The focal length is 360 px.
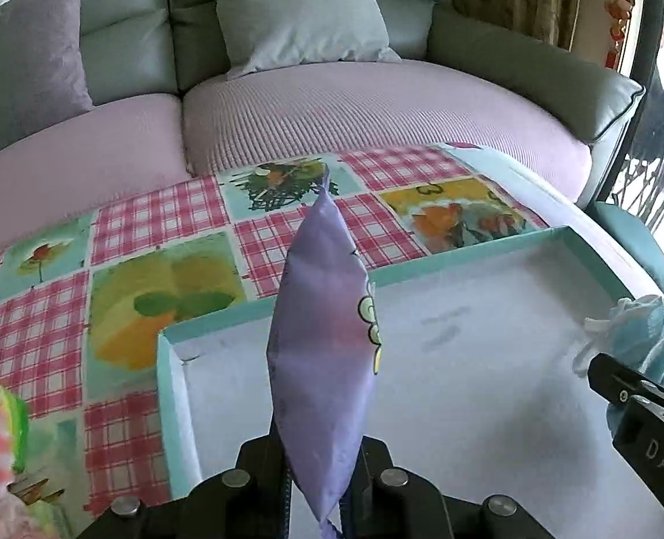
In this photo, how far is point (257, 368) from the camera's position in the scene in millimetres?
177

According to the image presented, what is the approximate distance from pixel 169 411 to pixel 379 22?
0.901 meters

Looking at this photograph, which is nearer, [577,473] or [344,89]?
[577,473]

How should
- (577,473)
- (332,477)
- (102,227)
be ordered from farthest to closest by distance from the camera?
1. (102,227)
2. (577,473)
3. (332,477)

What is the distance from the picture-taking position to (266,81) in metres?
0.597

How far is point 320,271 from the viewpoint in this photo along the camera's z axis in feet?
0.261

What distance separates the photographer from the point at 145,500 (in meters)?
0.125

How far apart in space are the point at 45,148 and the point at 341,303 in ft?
2.200

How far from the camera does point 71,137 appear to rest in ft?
1.542

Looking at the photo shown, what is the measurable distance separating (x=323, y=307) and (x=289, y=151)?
357mm

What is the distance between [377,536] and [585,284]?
0.246 m

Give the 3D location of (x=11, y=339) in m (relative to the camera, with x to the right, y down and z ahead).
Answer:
(-0.241, 0.043, 0.183)

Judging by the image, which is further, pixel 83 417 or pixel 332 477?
pixel 83 417

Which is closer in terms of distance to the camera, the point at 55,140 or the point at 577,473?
the point at 577,473

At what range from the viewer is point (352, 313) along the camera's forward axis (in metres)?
0.073

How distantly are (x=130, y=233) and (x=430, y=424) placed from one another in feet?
0.871

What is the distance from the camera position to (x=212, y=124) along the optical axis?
19.16 inches

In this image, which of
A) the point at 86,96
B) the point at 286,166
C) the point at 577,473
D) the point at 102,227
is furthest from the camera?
the point at 86,96

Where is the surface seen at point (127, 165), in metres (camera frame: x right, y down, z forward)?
(-0.255, -0.142, 0.386)

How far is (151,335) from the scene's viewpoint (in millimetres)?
195

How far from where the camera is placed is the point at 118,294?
217mm

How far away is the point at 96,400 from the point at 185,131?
499mm

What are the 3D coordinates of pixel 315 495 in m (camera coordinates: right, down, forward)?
(-0.003, 0.043, 0.058)
